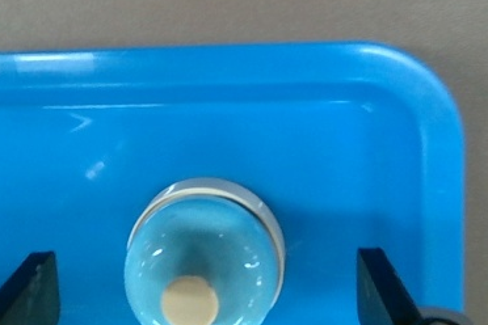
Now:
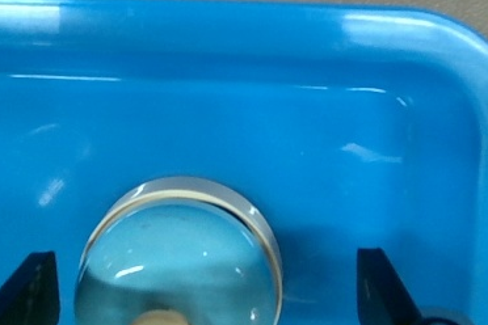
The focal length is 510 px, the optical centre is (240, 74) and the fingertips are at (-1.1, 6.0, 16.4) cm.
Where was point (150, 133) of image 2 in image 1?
[174, 144]
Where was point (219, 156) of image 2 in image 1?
[229, 160]
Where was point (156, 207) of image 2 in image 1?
[182, 202]
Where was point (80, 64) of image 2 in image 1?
[111, 96]
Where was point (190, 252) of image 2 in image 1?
[208, 234]
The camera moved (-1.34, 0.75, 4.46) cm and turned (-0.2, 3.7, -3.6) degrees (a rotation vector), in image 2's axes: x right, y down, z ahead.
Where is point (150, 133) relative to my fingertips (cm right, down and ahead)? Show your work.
Match in image 1: (174, 144)
Lens distortion: small
With the camera's turn undone = (174, 144) rotated by (0.2, -3.7, 3.6) degrees = (136, 138)
Parallax in x = 136 - 150 = -14 px
Pixels from centre = 136 - 240 = -104 px
Depth = (focal length * move right - pixels from centre * move ahead) / parallax = (510 * (-1.34) - (-104) * 4.46) / (-14) = (-683.4 - (-463.84)) / (-14) = -219.56 / (-14) = 15.7 cm
Right of the camera = (x - centre x) * depth / focal length = (150 - 240) * 15.7 / 510 = -2.8 cm
Down from the camera = (y - centre y) * depth / focal length = (133 - 74) * 15.7 / 510 = 1.8 cm
From the fingertips = (right, down, depth) - fingertips = (-2.8, 1.8, 15.7) - (-1.1, 6.0, 16.4) = (-1.7, -4.2, -0.7) cm
If I closed now, would that point be between the fingertips? no
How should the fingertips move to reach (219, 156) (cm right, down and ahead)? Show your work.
Match in image 1: (229, 160)
Lens distortion: small
With the camera's turn undone = (229, 160) rotated by (0.2, -3.7, 3.6) degrees = (191, 157)
Parallax in x = 191 - 219 = -28 px
Pixels from centre = 191 - 240 = -49 px
Depth = (focal length * move right - pixels from centre * move ahead) / parallax = (510 * (-1.34) - (-49) * 4.46) / (-28) = (-683.4 - (-218.54)) / (-28) = -464.86 / (-28) = 16.6 cm
Right of the camera = (x - centre x) * depth / focal length = (219 - 240) * 16.6 / 510 = -0.7 cm
Down from the camera = (y - centre y) * depth / focal length = (156 - 74) * 16.6 / 510 = 2.7 cm
From the fingertips = (right, down, depth) - fingertips = (-0.7, 2.7, 16.6) - (-1.1, 6.0, 16.4) = (0.4, -3.3, 0.2) cm
If I closed now, would that point be between the fingertips? no
